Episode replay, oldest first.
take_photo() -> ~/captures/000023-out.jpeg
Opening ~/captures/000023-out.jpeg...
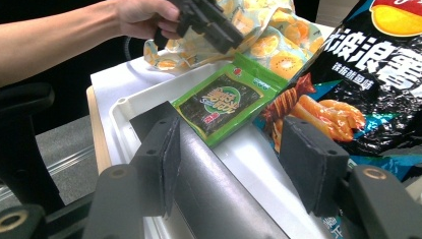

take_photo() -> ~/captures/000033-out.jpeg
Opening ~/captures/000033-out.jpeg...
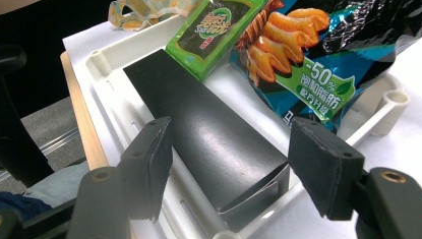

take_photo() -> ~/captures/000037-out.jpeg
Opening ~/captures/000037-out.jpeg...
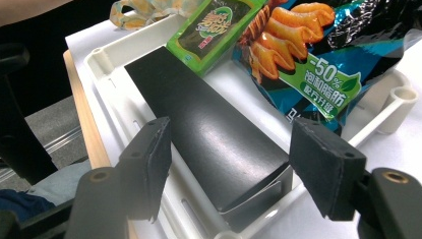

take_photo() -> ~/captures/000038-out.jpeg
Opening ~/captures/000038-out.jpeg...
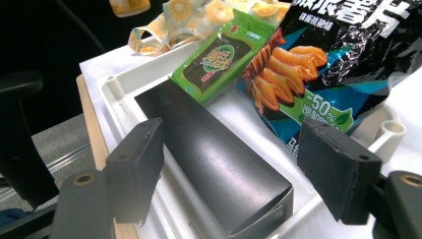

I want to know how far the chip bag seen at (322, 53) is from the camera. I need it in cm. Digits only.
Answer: 17.0
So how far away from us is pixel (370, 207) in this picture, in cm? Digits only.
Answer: 6.5
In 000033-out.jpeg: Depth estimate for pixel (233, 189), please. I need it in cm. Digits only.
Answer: 11.8
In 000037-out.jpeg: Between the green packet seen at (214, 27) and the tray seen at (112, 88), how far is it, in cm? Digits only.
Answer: 16.1
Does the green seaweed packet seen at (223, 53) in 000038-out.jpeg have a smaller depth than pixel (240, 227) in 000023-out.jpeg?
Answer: No.
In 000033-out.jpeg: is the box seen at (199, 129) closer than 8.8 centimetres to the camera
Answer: No.
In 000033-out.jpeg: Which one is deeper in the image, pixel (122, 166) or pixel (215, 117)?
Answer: pixel (215, 117)
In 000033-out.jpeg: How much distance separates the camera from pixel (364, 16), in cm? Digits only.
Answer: 13.8
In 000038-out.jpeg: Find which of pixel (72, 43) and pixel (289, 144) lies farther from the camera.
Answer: pixel (72, 43)
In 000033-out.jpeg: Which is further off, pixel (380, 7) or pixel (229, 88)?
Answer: pixel (229, 88)
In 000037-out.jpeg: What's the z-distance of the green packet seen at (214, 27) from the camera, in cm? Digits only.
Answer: 28.3
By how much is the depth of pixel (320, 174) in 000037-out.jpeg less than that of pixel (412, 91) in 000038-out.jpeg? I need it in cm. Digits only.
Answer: 17.2
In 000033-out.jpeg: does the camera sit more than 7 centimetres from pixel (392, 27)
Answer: Yes.
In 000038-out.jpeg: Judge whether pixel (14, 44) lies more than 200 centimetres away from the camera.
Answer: No.
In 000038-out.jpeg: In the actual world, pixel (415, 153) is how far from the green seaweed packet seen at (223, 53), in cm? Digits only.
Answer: 23.8
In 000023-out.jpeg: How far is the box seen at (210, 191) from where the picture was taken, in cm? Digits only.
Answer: 16.6
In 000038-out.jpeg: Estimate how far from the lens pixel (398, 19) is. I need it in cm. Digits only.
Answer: 14.1
